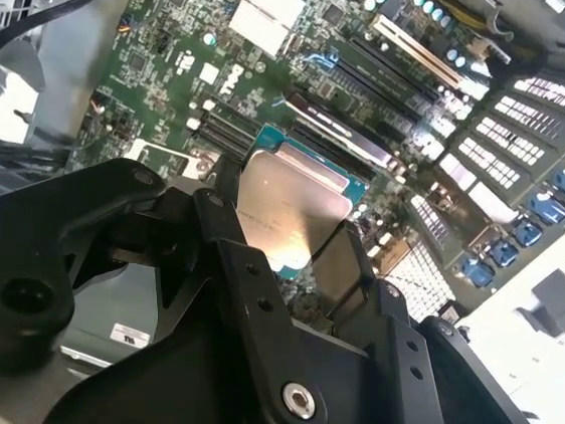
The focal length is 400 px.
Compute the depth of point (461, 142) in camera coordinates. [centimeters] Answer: 35
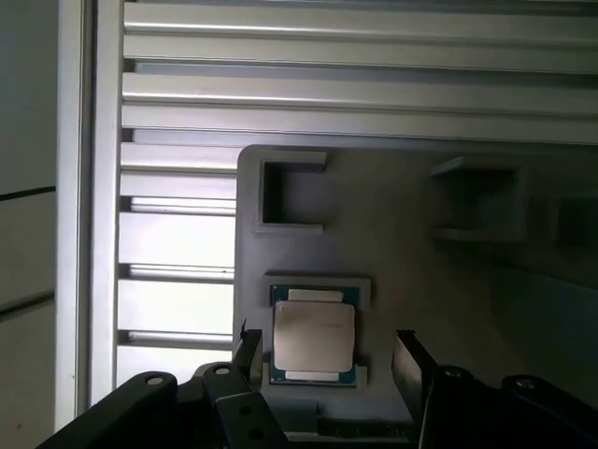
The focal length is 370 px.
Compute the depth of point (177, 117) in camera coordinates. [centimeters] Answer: 21
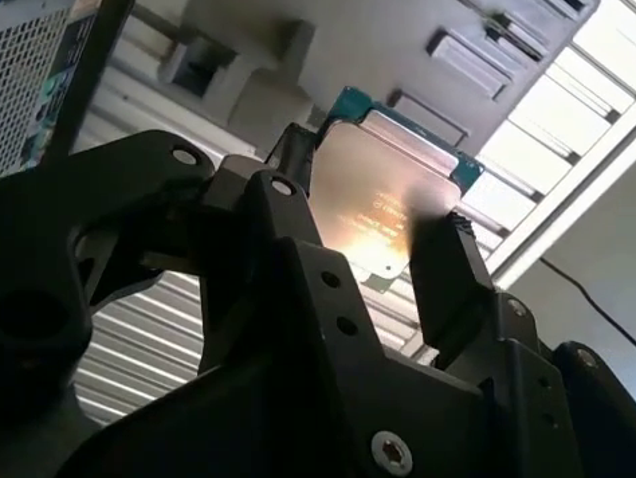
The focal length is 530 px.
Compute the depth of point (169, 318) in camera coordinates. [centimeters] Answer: 49
